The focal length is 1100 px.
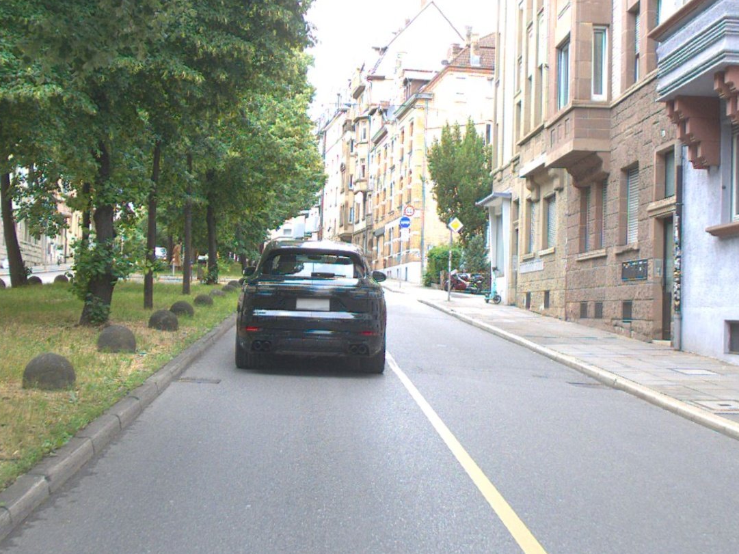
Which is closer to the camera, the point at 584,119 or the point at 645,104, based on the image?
the point at 645,104

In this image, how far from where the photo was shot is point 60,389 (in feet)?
33.3

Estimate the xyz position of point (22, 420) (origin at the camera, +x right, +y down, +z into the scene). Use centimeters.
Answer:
(-257, 101, 811)

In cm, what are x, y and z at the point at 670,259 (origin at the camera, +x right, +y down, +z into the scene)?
(588, -33, 2171)

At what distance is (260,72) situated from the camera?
669 inches

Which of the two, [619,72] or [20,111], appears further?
[619,72]

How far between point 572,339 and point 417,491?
50.9 feet

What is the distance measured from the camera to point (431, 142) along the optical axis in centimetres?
7305

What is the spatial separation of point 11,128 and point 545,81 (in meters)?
16.4

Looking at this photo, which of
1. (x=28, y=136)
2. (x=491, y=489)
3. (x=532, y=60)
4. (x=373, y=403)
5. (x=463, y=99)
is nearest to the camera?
(x=491, y=489)

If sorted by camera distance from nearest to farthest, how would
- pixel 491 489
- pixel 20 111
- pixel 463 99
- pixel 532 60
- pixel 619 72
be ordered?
pixel 491 489
pixel 20 111
pixel 619 72
pixel 532 60
pixel 463 99

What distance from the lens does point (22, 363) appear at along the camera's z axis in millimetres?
11969

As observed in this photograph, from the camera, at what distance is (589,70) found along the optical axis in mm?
25195

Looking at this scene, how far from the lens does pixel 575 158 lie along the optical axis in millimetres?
26306

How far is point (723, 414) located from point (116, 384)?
6.30 meters

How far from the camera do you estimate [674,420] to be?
11859 millimetres

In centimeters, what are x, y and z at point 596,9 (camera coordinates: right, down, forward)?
(519, -585, 2523)

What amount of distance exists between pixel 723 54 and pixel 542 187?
1667 centimetres

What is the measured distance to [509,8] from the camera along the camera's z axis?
129ft

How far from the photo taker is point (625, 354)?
19.0 meters

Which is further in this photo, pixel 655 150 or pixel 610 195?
pixel 610 195

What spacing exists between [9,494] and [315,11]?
13.2 meters

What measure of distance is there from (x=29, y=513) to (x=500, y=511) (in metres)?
2.79
